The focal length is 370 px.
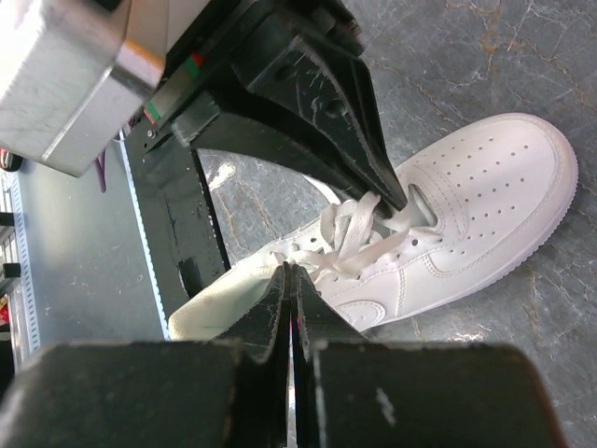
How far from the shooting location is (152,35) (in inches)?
2.78

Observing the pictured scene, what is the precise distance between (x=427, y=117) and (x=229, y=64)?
0.685ft

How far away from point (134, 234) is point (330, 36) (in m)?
0.431

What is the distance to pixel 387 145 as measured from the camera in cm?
30.0

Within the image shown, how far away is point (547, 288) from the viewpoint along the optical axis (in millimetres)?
235

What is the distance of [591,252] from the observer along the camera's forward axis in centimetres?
22.3

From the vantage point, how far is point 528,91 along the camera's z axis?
24.6cm

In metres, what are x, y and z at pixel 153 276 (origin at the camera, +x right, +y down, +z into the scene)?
(-0.182, 0.066, 0.462)

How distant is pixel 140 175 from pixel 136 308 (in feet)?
0.581

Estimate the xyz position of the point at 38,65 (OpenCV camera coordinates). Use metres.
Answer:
(-0.047, -0.029, 0.066)

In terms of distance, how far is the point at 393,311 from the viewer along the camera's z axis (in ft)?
0.787

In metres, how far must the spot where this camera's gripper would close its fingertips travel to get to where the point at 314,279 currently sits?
0.063

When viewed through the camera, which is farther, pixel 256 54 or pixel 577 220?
pixel 577 220

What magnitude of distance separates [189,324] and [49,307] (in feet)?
1.651

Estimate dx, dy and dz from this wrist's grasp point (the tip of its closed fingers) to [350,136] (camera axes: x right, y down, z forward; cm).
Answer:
(2.4, -5.7, 0.2)

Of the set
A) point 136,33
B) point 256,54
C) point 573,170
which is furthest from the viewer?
point 573,170

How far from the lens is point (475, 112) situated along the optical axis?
0.865 feet

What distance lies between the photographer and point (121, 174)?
0.516m

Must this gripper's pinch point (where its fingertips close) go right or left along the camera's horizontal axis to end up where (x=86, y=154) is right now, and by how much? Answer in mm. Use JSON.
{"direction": "left", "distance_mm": 48}

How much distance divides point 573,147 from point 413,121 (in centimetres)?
10.7

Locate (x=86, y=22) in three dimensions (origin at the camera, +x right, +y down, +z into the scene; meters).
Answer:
(-0.036, -0.035, 0.063)

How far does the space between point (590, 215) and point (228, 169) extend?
0.318 metres

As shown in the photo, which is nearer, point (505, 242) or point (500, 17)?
point (505, 242)

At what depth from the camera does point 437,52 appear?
0.921 ft

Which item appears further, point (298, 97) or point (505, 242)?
point (505, 242)

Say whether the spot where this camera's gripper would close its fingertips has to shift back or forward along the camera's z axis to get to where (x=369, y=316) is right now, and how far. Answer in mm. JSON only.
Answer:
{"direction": "forward", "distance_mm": 90}

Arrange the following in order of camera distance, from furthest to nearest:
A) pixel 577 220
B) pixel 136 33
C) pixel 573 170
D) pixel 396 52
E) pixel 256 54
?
pixel 396 52 > pixel 577 220 > pixel 573 170 > pixel 256 54 > pixel 136 33
